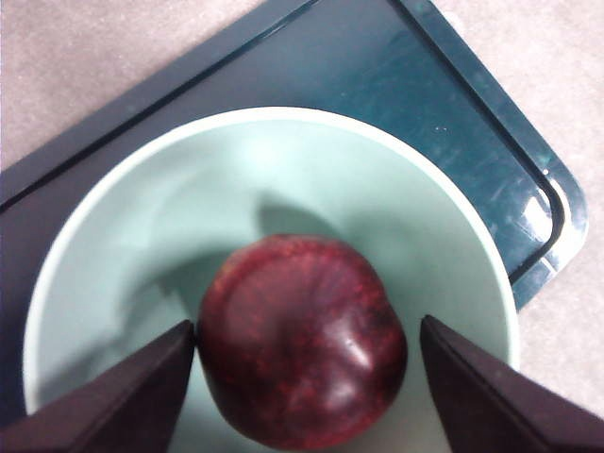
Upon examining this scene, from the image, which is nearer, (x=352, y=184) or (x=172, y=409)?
(x=172, y=409)

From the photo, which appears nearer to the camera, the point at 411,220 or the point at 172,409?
the point at 172,409

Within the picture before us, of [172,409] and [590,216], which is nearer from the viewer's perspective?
[172,409]

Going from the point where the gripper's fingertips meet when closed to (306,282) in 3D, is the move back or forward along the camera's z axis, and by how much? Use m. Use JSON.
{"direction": "back", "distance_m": 0.019}

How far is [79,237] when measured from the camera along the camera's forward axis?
0.104 metres

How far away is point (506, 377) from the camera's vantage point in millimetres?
87

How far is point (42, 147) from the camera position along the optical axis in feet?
0.516

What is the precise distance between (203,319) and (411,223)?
0.070m

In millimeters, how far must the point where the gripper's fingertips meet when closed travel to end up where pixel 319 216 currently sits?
50

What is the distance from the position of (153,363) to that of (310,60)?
0.446 ft

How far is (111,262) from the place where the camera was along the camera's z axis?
12.0 cm

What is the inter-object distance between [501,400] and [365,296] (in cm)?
3.8

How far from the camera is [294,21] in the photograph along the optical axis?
18.2 cm

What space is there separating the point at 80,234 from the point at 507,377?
101mm

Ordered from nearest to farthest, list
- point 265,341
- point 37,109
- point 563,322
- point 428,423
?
point 265,341 < point 428,423 < point 37,109 < point 563,322

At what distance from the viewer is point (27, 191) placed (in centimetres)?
15.5

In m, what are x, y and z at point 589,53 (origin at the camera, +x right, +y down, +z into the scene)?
(0.136, -0.084, 0.208)

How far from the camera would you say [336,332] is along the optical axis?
0.100 m

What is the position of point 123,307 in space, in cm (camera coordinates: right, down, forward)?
(-5.6, 2.4, 12.9)

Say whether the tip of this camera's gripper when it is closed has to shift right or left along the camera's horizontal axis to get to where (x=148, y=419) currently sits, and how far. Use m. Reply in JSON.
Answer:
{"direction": "left", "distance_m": 0.036}

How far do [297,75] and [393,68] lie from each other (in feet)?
0.138

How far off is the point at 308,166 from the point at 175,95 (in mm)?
69

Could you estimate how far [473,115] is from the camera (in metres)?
0.189

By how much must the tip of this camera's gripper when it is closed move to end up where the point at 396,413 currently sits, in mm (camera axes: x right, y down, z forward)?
(26, 29, 11)

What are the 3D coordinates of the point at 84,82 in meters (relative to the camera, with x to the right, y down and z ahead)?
(-0.087, -0.056, 0.167)

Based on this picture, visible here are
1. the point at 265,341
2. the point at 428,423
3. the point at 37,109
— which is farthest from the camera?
the point at 37,109

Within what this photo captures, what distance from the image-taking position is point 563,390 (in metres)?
0.181
